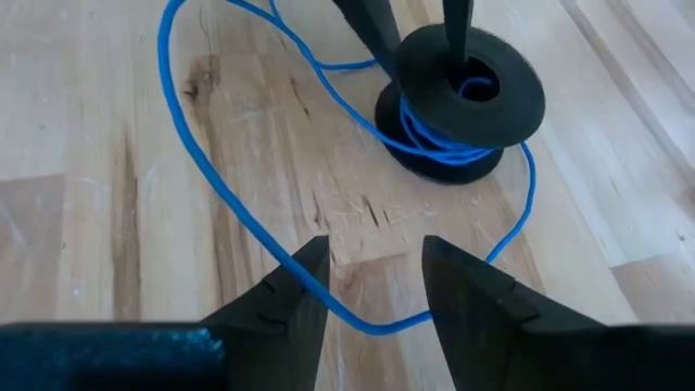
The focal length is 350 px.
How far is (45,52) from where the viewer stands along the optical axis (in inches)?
6.27

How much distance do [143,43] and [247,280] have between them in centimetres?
13.0

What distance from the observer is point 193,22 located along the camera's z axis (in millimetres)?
183

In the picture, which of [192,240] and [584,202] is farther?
[584,202]

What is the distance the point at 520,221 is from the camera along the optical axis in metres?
0.156

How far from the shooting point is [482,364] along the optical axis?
69 mm

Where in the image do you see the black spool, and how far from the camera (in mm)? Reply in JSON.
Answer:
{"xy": [462, 103], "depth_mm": 129}

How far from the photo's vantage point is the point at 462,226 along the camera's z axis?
0.152m

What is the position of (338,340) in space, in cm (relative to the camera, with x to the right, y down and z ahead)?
(-0.3, 5.2, 12.3)

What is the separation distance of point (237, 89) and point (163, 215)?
0.069 metres

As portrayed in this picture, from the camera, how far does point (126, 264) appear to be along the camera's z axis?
123 mm

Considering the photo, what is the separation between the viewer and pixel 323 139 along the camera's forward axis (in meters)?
0.161

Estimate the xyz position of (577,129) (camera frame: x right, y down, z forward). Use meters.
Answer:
(0.128, -0.035, 0.192)

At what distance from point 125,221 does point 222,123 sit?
0.184ft

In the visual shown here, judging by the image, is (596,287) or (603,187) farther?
(603,187)

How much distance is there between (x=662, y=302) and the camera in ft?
0.498

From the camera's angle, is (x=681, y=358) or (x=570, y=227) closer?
(x=681, y=358)

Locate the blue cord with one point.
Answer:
(217, 186)

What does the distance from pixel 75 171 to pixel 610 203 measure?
9.46 inches
